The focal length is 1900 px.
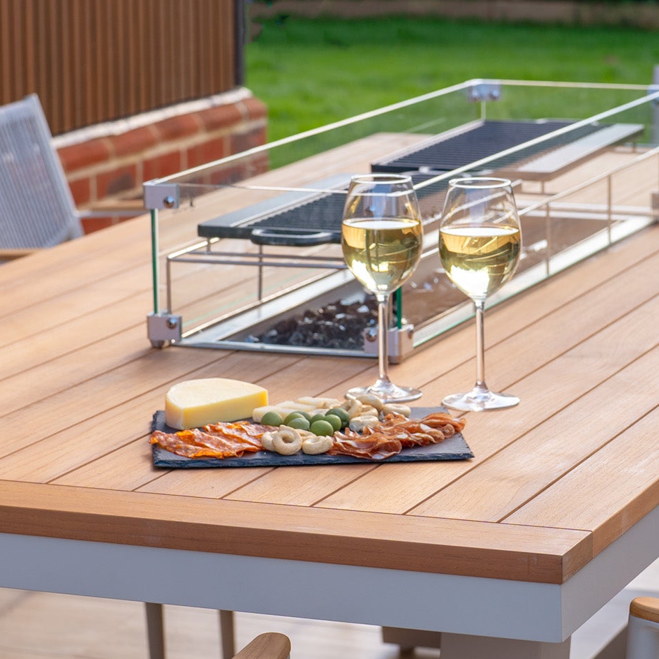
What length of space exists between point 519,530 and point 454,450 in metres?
0.24

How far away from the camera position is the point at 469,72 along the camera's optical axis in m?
9.31

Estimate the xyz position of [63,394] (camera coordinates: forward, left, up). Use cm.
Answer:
(214, 30, -7)

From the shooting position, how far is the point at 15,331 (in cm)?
246

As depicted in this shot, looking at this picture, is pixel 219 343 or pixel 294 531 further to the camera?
pixel 219 343

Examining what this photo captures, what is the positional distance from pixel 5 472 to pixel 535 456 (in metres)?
0.51

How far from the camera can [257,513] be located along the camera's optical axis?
5.56 feet

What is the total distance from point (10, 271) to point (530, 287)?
0.79 meters

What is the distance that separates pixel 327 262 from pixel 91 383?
336 millimetres

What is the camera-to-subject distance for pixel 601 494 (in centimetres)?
173

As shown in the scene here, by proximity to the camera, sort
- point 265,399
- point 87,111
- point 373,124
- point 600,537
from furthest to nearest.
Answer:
point 87,111 > point 373,124 > point 265,399 > point 600,537

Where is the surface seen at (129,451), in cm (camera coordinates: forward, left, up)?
(190, 20, -12)

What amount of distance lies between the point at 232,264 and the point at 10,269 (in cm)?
64

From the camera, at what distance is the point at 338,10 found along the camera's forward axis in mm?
11359

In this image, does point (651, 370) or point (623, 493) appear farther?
point (651, 370)

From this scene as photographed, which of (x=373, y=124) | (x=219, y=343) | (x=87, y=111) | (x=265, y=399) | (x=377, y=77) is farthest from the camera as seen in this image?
(x=377, y=77)

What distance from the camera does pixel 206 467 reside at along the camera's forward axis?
1842 mm

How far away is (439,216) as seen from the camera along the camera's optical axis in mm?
2181

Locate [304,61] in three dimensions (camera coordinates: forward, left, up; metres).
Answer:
(10.05, 0.13, 1.42)

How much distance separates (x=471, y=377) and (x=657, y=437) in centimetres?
32

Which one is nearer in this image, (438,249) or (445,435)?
(445,435)

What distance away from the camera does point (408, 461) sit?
1846mm

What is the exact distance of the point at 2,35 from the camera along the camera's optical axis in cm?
476
